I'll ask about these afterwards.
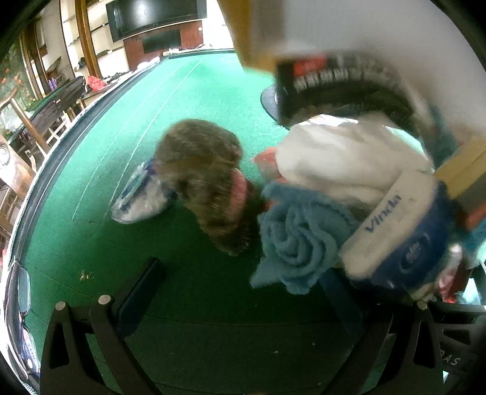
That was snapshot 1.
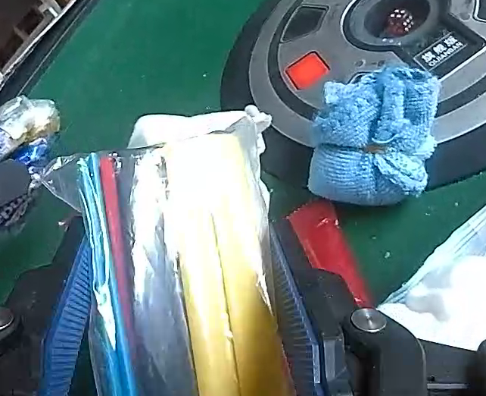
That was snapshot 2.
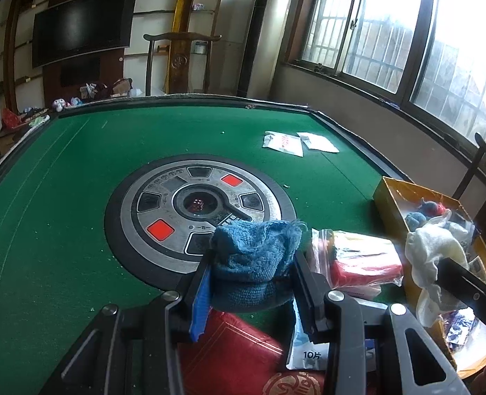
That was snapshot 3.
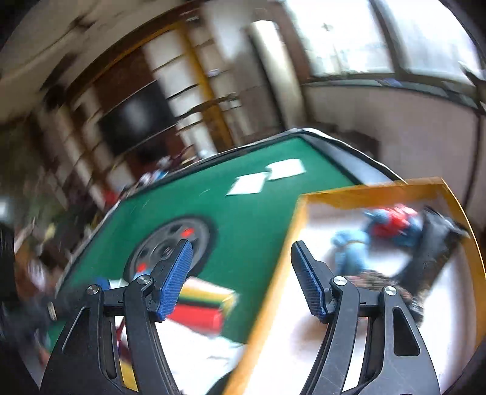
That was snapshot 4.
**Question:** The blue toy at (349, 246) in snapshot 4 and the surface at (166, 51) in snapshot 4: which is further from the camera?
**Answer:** surface at (166, 51) in snapshot 4

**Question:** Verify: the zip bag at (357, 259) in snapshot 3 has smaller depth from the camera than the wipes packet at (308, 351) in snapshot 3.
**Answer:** No

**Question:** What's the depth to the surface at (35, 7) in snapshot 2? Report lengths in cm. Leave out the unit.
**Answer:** 178

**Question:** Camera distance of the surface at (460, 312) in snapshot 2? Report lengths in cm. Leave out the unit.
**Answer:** 11

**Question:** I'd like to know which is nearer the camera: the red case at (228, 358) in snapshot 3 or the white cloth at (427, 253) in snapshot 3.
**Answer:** white cloth

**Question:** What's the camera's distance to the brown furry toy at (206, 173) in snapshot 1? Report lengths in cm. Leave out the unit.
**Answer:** 10

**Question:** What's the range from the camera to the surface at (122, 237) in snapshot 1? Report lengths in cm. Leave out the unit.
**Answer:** 12

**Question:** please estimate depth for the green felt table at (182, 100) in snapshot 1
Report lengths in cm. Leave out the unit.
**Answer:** 23

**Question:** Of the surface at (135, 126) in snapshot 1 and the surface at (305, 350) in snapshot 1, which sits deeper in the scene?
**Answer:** surface at (135, 126) in snapshot 1

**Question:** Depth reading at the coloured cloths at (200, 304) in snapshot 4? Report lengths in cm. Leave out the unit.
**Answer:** 18

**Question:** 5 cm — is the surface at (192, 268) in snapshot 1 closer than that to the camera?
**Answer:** No

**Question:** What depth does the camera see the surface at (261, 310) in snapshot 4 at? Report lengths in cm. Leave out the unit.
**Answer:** 19

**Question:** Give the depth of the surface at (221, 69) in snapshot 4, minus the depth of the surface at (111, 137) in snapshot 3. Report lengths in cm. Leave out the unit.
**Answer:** 150

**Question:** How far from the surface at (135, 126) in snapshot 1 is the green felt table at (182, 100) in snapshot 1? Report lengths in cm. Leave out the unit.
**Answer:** 8

